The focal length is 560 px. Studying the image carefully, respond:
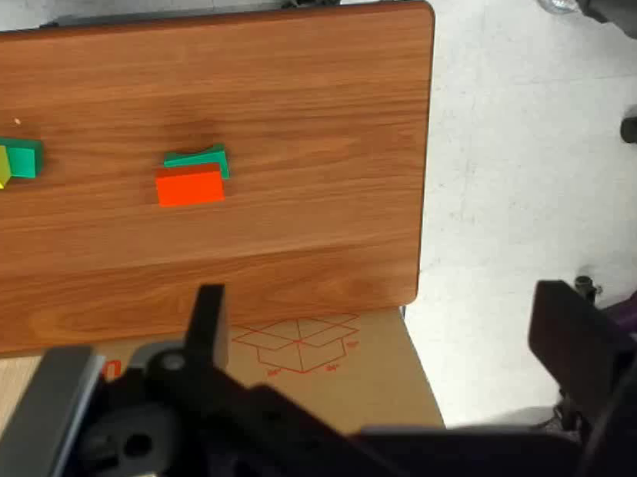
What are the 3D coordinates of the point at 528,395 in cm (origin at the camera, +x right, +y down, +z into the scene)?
(68.9, 51.7, 189.4)

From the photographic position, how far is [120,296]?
2.026 feet

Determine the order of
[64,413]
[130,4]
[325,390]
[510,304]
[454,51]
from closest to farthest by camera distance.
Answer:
[64,413]
[325,390]
[130,4]
[454,51]
[510,304]

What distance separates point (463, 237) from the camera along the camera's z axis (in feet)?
5.158

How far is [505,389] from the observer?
6.116ft

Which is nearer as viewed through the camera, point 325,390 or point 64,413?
point 64,413

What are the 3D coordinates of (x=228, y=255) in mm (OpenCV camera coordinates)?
(-100, 19, 615)

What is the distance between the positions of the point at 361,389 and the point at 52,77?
0.429 m

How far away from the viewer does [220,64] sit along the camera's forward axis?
52.3 cm

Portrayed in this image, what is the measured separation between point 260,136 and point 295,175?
0.182 feet

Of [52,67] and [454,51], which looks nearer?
[52,67]

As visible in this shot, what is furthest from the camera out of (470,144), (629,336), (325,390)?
(470,144)

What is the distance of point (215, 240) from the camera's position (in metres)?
0.605

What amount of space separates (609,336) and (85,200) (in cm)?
53.2

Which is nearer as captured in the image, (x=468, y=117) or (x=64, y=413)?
(x=64, y=413)

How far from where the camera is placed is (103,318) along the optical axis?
0.625 metres

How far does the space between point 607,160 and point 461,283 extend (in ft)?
1.626

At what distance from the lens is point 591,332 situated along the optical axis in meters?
0.135

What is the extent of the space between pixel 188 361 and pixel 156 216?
19.45 inches

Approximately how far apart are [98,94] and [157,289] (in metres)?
0.220

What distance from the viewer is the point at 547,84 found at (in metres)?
1.414

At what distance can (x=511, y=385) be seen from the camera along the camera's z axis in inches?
73.44

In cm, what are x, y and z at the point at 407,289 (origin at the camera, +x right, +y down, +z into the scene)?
(10.3, 6.0, 66.6)
